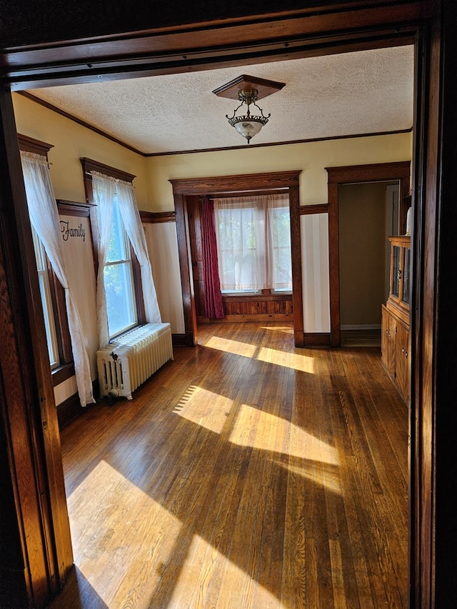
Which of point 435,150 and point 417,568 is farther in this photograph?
point 417,568

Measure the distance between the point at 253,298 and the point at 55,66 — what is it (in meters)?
6.46

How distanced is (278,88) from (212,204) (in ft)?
13.9

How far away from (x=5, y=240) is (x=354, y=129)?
15.4 ft

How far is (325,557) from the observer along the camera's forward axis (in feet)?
6.77

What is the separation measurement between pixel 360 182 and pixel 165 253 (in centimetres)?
296

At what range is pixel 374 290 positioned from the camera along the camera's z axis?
22.2 feet

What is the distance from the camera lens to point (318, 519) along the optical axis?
235 cm

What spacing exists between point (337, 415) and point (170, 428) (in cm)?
152

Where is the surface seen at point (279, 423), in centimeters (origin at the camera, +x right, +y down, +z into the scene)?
(46, 106, 363)

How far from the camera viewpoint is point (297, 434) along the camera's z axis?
3.39 meters

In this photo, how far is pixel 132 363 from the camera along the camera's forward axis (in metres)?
4.36

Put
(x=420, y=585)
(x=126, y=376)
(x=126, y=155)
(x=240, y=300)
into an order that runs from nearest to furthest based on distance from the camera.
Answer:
(x=420, y=585)
(x=126, y=376)
(x=126, y=155)
(x=240, y=300)

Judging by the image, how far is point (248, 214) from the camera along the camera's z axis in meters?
7.48

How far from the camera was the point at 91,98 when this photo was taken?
346 centimetres

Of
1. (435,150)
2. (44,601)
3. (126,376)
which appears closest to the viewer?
(435,150)

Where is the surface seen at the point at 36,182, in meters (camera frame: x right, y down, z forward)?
(-1.55, -0.99, 3.29)

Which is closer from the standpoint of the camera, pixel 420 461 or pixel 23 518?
pixel 420 461

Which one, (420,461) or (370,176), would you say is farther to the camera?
(370,176)

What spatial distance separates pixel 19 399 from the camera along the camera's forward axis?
165 cm

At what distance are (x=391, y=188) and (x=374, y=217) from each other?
1.64ft

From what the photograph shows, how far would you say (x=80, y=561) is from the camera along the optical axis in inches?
83.3

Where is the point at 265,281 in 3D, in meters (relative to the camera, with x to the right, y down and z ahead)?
(0.69, -0.43, 7.63)
